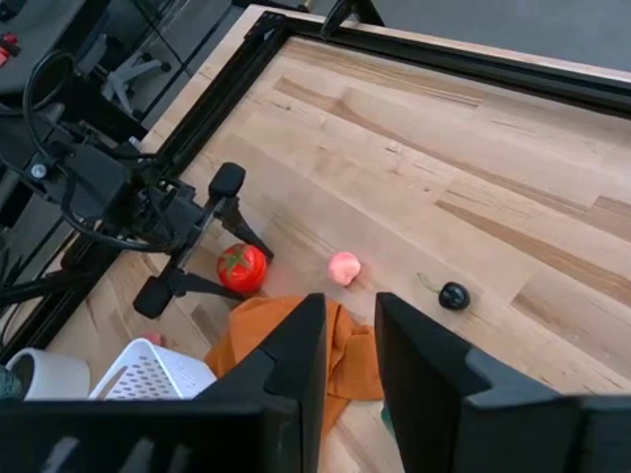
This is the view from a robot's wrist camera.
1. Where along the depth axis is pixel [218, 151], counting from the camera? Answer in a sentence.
The camera is 65 cm from pixel [218, 151].
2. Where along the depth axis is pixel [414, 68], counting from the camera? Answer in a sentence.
The camera is 51 cm from pixel [414, 68].
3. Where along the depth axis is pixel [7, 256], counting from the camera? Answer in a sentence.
The camera is 297 cm from pixel [7, 256].
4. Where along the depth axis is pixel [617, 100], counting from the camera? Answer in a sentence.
The camera is 36 cm from pixel [617, 100].
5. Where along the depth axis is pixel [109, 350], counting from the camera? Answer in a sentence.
The camera is 58 cm from pixel [109, 350].
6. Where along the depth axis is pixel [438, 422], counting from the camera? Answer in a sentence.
The camera is 7 cm from pixel [438, 422].
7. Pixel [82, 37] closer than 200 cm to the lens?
Yes
